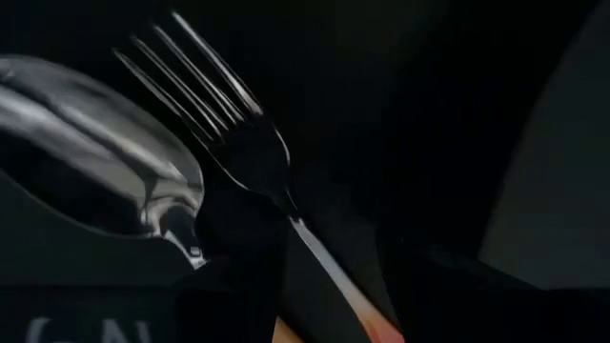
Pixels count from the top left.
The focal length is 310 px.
[INFO] fingertip-to-spoon at pixel 93,157 distance: 0.078 m
[INFO] lens-to-fork handle distance: 0.135 m
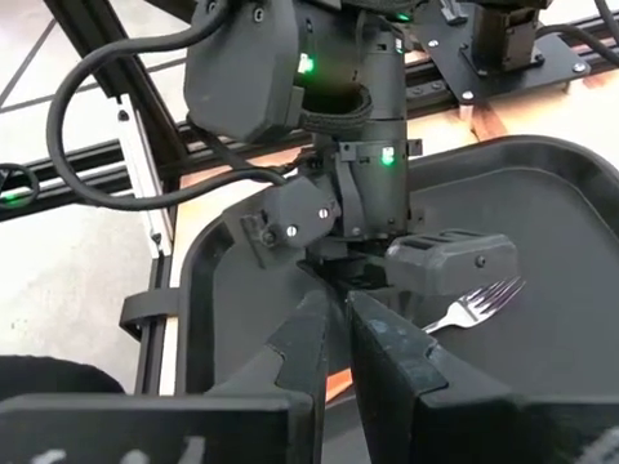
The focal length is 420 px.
[INFO] fingertip-to-fork distance: 0.227 m
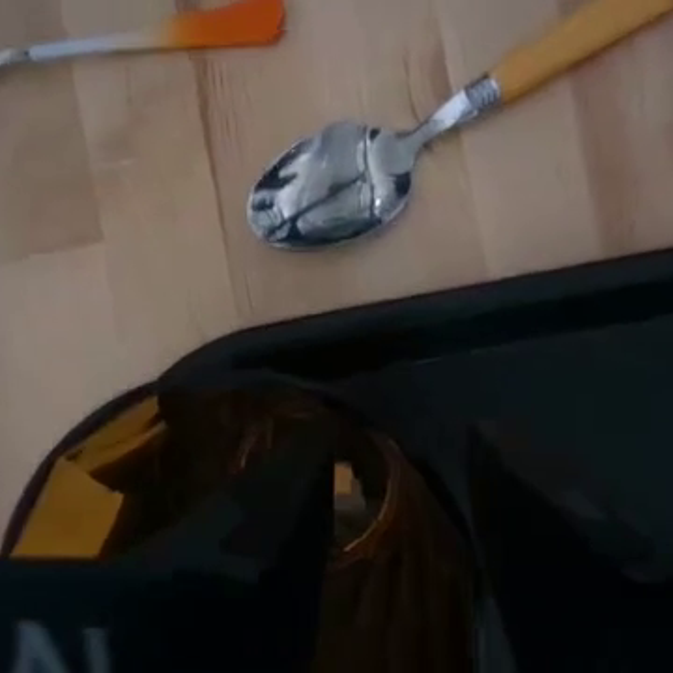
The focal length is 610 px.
[INFO] fingertip-to-spoon distance: 0.129 m
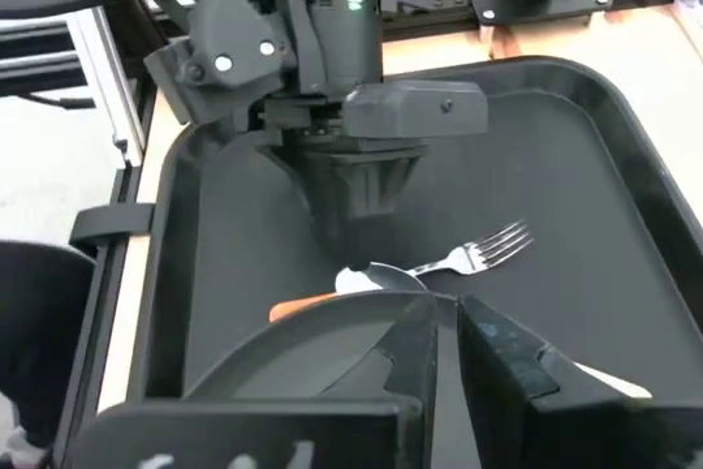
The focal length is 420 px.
[INFO] fingertip-to-fork at pixel 482,254 distance: 0.185 m
